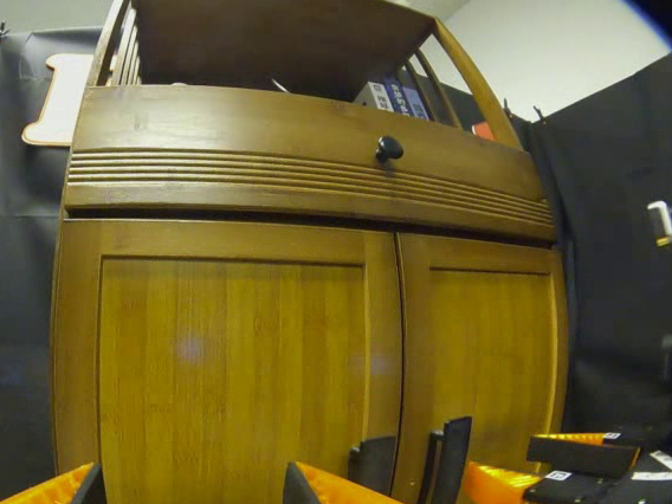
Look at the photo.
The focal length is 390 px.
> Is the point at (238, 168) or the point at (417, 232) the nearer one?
point at (238, 168)
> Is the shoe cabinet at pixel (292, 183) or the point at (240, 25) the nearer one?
shoe cabinet at pixel (292, 183)
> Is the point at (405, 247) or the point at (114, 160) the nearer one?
point at (114, 160)
